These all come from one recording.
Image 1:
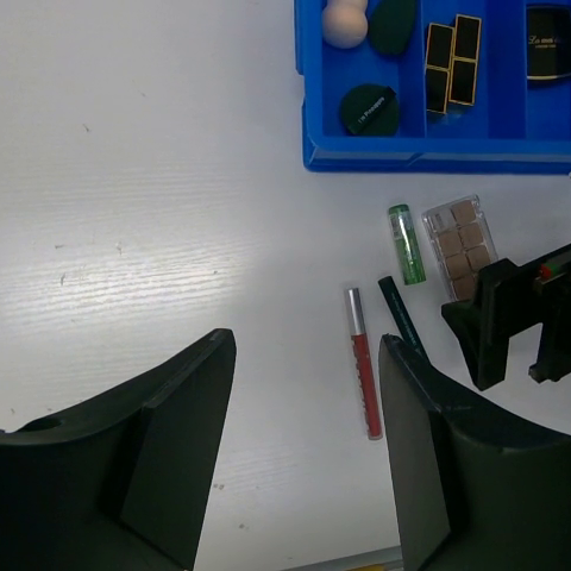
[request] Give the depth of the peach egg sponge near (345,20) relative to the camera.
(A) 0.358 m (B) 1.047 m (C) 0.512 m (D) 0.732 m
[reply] (A)
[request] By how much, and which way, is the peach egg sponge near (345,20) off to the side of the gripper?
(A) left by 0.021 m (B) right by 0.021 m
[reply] (B)
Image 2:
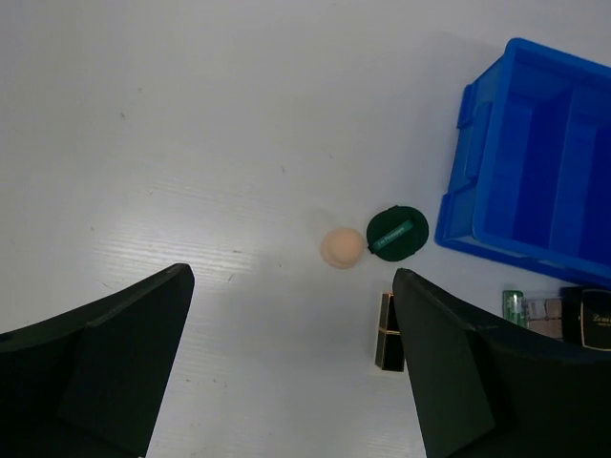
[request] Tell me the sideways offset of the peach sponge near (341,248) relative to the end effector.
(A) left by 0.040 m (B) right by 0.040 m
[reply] (B)
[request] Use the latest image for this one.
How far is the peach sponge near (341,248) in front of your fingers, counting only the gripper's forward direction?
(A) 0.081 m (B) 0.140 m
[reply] (B)
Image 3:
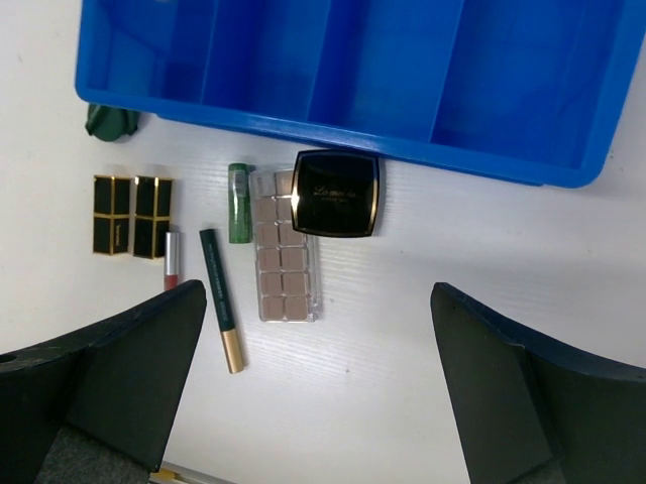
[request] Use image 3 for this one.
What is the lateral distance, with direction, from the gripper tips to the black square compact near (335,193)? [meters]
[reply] Right by 0.008 m
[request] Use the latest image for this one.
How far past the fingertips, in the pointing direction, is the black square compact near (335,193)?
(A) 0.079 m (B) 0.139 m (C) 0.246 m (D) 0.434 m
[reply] (B)
